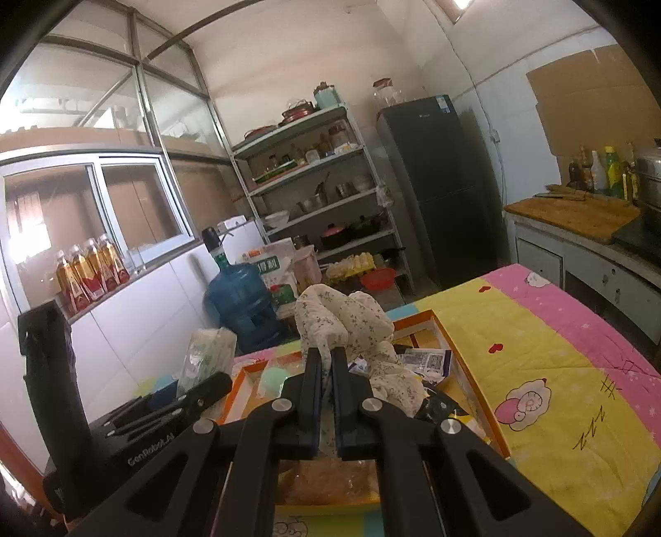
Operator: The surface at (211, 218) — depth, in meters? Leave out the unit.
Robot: 1.58
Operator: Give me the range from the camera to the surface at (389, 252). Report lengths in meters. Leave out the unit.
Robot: 2.00
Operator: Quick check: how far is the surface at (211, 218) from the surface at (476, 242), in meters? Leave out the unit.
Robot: 1.96
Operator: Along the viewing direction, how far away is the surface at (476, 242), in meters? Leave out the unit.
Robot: 1.70
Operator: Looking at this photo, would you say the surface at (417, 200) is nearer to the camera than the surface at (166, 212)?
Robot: no
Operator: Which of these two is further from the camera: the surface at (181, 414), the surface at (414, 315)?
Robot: surface at (414, 315)
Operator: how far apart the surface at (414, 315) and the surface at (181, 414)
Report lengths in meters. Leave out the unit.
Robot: 0.29
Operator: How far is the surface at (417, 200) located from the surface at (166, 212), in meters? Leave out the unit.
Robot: 1.59
